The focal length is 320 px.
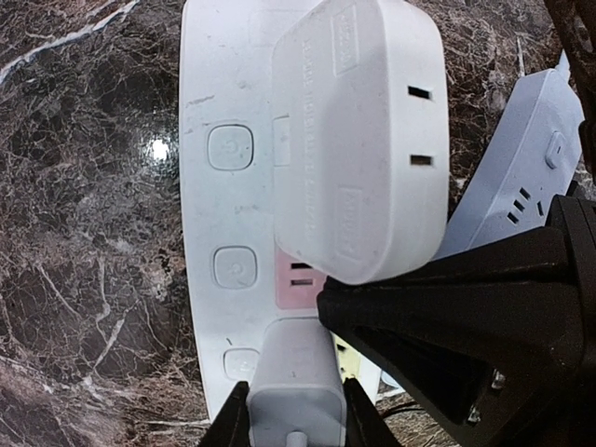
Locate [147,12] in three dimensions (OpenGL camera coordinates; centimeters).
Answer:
(-6.7, 9.9, -11.7)

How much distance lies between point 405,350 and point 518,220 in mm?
80

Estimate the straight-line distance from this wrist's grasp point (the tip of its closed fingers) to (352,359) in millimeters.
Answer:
38

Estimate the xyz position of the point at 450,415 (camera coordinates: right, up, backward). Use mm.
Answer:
(51, -61, -80)

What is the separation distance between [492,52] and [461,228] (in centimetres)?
9.8

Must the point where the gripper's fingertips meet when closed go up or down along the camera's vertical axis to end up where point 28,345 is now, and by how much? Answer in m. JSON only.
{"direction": "down", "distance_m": 0.023}

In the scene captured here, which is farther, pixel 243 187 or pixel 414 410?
pixel 414 410

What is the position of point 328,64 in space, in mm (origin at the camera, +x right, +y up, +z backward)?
(8, 35, -63)

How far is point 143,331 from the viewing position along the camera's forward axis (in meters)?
0.148

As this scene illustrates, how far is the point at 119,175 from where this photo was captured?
0.132 m

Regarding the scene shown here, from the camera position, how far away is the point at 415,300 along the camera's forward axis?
79 mm

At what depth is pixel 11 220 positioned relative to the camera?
0.131 meters

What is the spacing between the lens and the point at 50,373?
0.152 meters

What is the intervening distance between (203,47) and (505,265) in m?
0.115

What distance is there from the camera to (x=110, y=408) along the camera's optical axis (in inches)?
6.23

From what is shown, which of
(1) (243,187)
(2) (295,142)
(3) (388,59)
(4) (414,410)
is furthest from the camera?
(4) (414,410)

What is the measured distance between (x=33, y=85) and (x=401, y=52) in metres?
0.174

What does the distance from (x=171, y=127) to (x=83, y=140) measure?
0.047 m

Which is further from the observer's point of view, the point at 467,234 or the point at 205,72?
the point at 467,234

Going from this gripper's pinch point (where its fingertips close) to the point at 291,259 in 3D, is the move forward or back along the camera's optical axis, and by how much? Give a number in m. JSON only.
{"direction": "forward", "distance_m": 0.020}

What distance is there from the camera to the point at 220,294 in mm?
114

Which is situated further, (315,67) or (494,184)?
(494,184)

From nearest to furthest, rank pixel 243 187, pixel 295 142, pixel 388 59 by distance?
pixel 388 59 < pixel 295 142 < pixel 243 187

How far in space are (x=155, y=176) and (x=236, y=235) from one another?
0.054m

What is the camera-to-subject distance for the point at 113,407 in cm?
15.8

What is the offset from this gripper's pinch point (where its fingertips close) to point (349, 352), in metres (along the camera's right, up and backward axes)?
(0.022, 0.002, -0.028)

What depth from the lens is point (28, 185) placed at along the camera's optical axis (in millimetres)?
129
